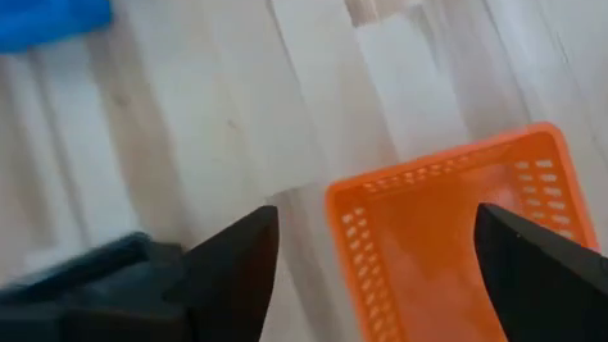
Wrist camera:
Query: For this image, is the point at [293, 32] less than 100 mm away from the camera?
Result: no
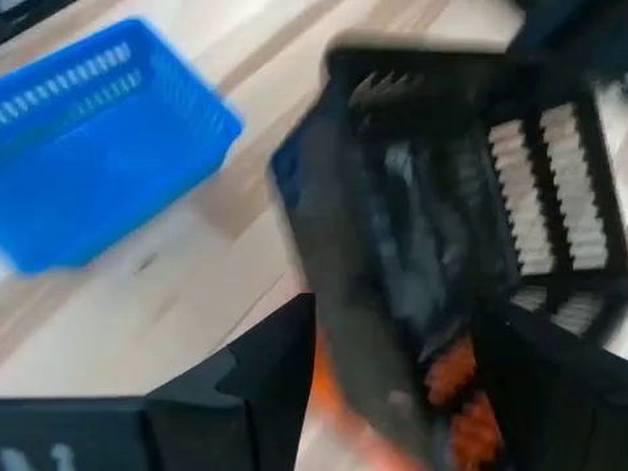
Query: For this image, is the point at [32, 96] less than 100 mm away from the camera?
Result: no
